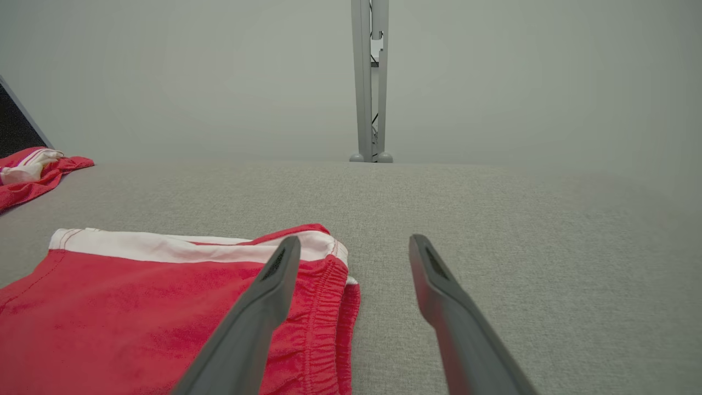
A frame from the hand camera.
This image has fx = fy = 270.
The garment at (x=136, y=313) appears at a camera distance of 0.188 m.
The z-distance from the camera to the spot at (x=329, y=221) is 0.285 m.
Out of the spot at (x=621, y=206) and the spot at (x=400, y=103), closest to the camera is the spot at (x=621, y=206).
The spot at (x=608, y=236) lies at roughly 0.257 m from the camera.
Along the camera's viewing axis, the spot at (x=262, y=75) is 0.617 m out.
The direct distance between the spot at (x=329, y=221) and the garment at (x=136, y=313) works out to 0.171 m.
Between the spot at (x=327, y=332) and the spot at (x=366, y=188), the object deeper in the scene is the spot at (x=366, y=188).
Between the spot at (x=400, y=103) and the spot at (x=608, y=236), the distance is 0.468 m.
